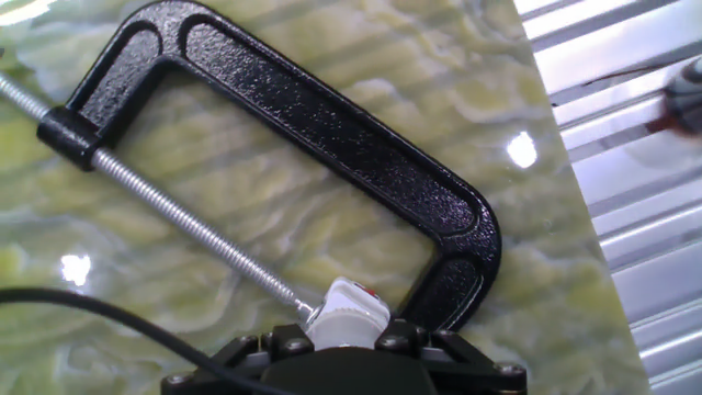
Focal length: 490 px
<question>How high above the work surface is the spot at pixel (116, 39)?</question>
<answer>1.8 cm</answer>
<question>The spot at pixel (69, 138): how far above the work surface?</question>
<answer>2.9 cm</answer>
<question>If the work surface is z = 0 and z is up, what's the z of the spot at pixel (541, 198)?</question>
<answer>0.0 cm</answer>
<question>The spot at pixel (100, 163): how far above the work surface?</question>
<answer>2.3 cm</answer>
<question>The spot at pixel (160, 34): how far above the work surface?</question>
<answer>1.6 cm</answer>
